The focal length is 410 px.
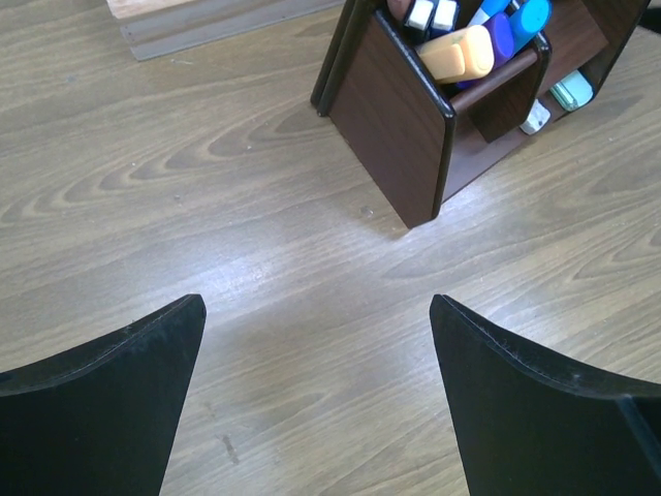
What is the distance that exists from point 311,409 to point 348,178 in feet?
0.62

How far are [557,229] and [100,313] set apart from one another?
1.276ft

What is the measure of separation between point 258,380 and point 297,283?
0.263 feet

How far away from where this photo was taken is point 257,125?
33.4 cm

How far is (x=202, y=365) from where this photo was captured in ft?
1.00

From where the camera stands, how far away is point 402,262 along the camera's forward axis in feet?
1.11

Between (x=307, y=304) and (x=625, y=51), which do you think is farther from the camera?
(x=625, y=51)

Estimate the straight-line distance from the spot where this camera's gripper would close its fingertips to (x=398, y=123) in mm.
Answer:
153

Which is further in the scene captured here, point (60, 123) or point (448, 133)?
point (60, 123)

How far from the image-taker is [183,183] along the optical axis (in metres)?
0.32

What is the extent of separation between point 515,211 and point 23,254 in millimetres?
400

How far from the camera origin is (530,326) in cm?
35.1

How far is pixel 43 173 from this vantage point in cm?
30.4

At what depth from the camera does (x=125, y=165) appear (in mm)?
314

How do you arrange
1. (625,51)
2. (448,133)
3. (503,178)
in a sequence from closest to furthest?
(448,133), (503,178), (625,51)

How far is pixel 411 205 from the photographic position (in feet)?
1.02

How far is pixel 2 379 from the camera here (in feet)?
0.25

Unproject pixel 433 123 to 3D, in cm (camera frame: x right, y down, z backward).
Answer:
(5.6, -7.2, -22.6)

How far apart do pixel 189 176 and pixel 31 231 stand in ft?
0.40

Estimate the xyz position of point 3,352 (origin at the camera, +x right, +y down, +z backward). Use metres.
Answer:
(-0.235, 0.071, -0.285)

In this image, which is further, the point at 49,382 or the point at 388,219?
the point at 388,219

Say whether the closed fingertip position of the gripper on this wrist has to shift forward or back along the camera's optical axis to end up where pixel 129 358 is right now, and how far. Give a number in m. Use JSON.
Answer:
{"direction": "back", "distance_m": 0.053}

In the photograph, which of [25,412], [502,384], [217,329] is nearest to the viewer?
[25,412]

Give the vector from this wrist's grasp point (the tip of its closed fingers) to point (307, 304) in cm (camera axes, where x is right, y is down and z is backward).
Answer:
(-1.4, 2.2, -17.4)

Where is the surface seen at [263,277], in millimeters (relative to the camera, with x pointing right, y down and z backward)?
(-55, 19, -320)

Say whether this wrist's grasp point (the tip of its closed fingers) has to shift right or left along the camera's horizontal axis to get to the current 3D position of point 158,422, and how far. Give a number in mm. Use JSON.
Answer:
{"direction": "left", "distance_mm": 42}

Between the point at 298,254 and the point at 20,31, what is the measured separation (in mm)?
279
